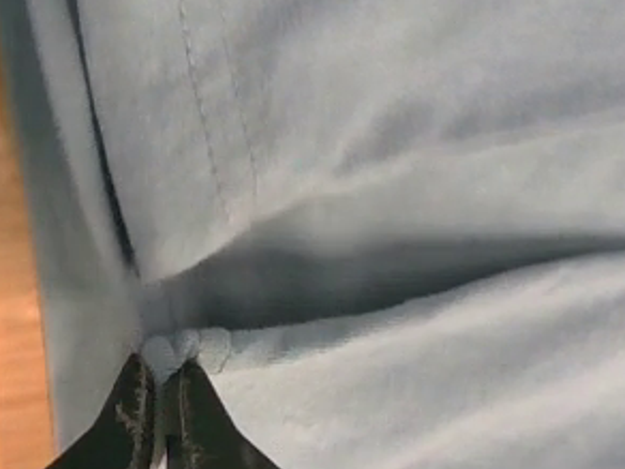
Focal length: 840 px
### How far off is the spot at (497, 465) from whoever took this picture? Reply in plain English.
In camera coordinates, the spot at (497, 465) has a depth of 23.6 centimeters.

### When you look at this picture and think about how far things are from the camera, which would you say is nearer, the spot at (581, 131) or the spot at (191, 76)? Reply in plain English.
Of the spot at (581, 131) and the spot at (191, 76), nearest the camera position is the spot at (191, 76).

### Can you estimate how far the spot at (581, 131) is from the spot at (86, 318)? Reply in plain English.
Between the spot at (86, 318) and the spot at (581, 131), the distance is 10.2 centimeters.

